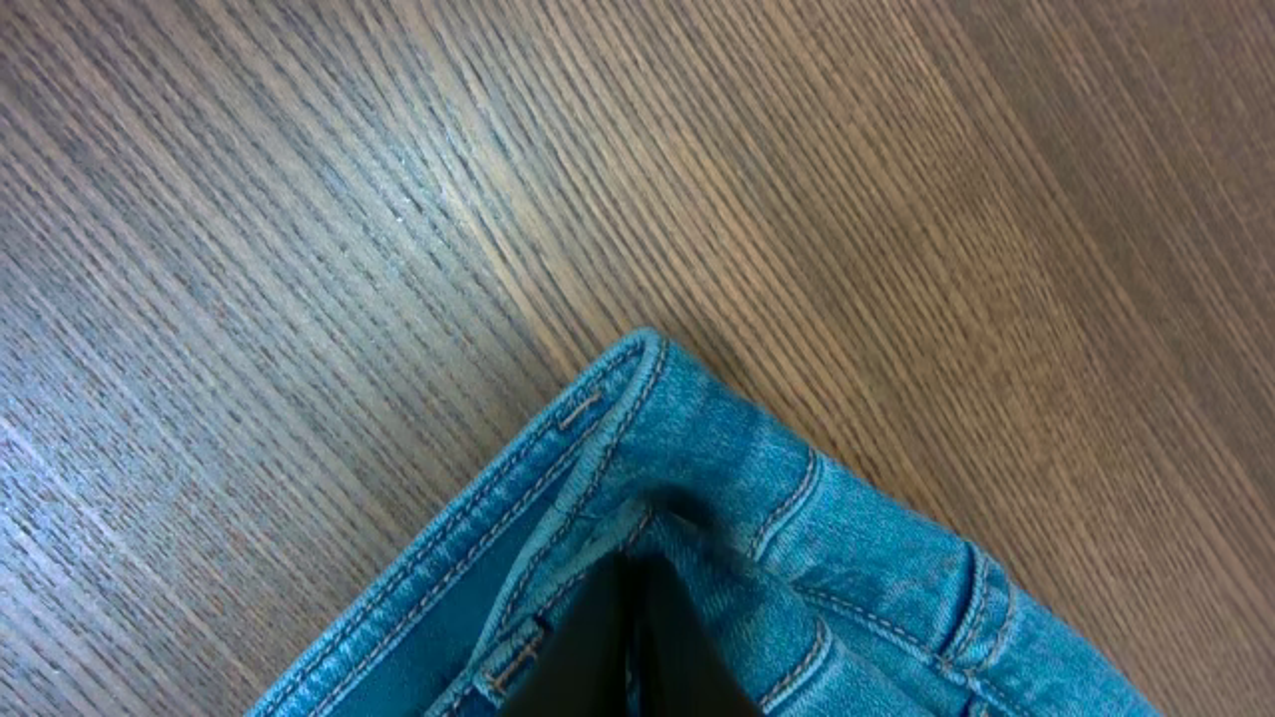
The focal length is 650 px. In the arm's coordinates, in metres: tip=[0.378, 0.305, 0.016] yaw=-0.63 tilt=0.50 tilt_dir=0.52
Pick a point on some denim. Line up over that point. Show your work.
Denim: at (869, 620)
Where the gripper would land: (616, 563)
Error right in the picture ≈ 0.048 m
Error up in the picture ≈ -0.015 m
Picture right, in the arm's axes = (cos(yaw), sin(yaw)) = (cos(-0.63), sin(-0.63)) = (0.808, -0.589)
Picture up, in the arm's axes = (-sin(yaw), cos(yaw)) = (0.589, 0.808)
Move = error right · picture right + error up · picture up = 0.048 · (0.808, -0.589) + (-0.015) · (0.589, 0.808) = (0.030, -0.040) m
Target = tip + move = (0.378, 0.305) + (0.030, -0.040) = (0.408, 0.265) m
Distance to move = √(0.030² + (-0.040)²) = 0.050 m
Lined up before the move (within 0.02 m)? 0.050 ≥ 0.02, so no
